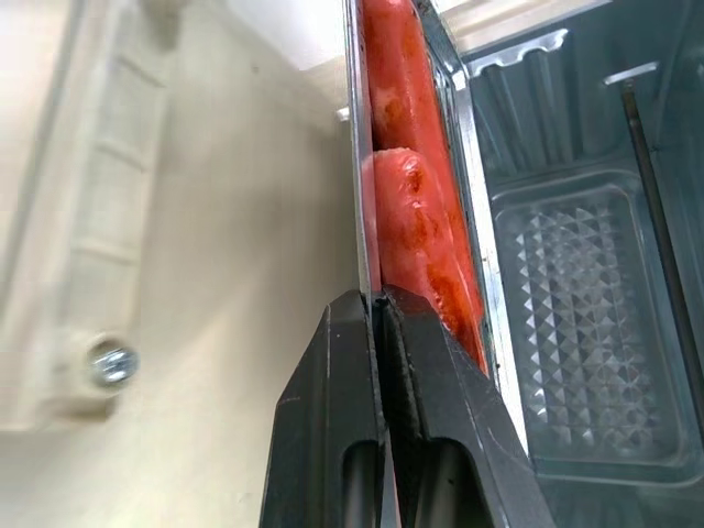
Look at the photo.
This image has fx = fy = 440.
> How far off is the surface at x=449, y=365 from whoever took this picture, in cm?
6.6 cm
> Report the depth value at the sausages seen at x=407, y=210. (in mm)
100 mm
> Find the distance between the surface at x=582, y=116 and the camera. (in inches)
11.4 in
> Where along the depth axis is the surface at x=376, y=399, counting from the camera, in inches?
2.4 in
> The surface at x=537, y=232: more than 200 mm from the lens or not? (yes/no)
yes
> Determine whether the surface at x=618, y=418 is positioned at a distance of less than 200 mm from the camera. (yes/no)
no
